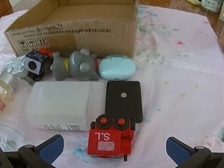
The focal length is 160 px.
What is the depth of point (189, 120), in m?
0.208
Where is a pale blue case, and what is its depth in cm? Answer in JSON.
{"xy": [116, 66], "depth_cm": 24.2}
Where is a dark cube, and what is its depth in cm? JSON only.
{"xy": [33, 64], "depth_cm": 23.3}
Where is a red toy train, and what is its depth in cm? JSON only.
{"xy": [110, 139], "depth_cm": 17.1}
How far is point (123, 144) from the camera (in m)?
0.174
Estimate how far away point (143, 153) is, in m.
0.187
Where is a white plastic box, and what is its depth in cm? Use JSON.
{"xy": [60, 105], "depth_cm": 18.5}
